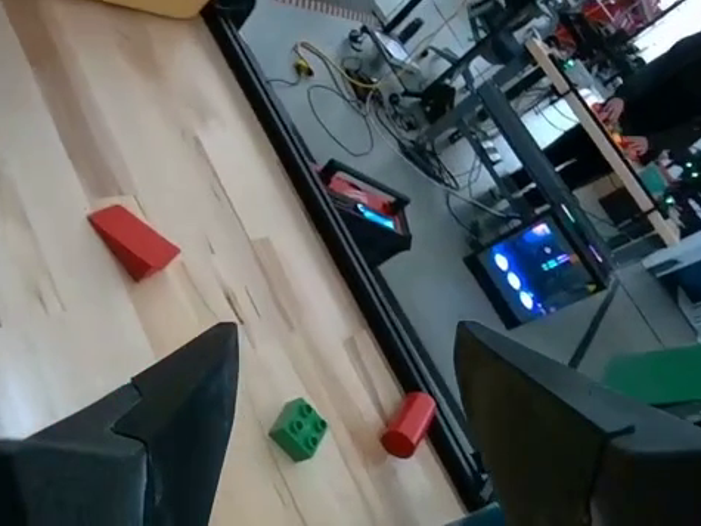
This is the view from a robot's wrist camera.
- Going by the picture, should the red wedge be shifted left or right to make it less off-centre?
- right
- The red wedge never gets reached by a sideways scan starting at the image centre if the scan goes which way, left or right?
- right
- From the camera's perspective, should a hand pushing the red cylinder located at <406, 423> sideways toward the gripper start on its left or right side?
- right
